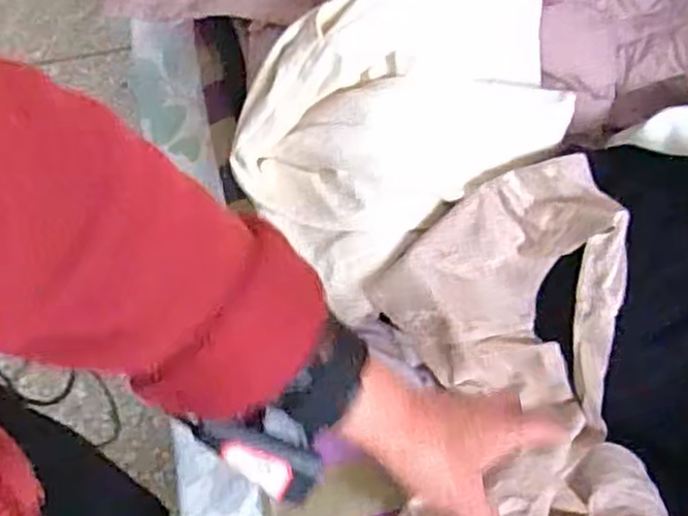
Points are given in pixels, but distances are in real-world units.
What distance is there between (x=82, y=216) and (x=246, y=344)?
9.3 cm

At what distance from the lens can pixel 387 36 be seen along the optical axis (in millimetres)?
611

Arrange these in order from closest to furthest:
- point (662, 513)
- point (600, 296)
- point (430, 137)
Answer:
point (662, 513)
point (600, 296)
point (430, 137)

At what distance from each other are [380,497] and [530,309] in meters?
0.197

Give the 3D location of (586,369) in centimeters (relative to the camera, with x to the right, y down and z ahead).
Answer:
(18.7, 8.6, 57.4)

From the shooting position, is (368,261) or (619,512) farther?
(368,261)

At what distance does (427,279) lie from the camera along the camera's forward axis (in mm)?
590

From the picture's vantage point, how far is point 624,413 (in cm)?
58.2

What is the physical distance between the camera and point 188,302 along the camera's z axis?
331 millimetres

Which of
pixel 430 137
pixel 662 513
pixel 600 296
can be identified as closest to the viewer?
pixel 662 513

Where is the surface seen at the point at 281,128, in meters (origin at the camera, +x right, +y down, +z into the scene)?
(-0.051, -0.107, 0.642)

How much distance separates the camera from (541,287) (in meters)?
0.599

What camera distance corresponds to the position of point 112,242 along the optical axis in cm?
30.5

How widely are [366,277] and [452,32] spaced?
0.207 m

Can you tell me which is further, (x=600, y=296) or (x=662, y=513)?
(x=600, y=296)

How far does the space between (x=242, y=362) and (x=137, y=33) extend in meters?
0.627

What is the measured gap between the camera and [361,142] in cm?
62.8

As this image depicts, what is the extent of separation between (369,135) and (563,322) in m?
0.216

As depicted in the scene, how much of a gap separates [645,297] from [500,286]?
112mm

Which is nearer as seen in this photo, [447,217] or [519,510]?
[519,510]

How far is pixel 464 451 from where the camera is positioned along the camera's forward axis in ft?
1.395

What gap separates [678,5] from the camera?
0.688 m

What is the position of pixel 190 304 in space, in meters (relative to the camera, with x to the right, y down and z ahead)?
(-0.065, 0.020, 0.332)
